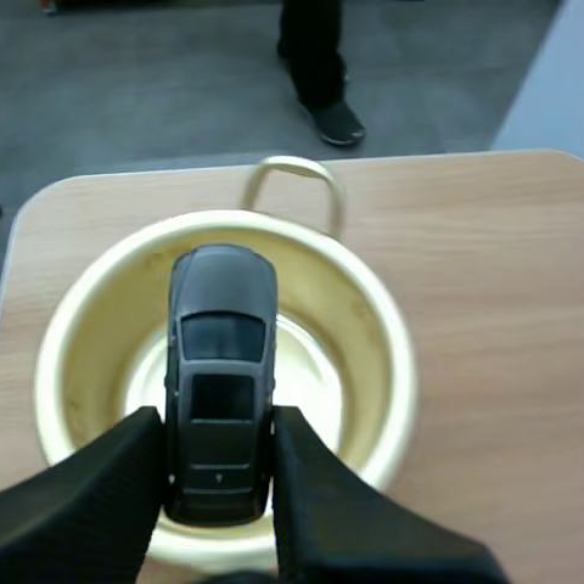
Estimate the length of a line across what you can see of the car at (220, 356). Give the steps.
Real size ≈ 6.6 cm
Edge pixels: (215, 525), (224, 244)
Size in pixels = √((224 − 215)² + (525 − 244)²) = 281 px
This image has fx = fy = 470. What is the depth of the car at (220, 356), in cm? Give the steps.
Distance from the camera = focal length × real size / size in pixels = 470 × 6.6 / 281 = 11.0 cm
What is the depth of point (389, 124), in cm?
142.8
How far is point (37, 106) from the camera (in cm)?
147.7
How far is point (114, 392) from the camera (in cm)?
25.1
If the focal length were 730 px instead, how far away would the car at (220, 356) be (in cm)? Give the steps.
Distance from the camera = focal length × real size / size in pixels = 730 × 6.6 / 281 = 17.1 cm
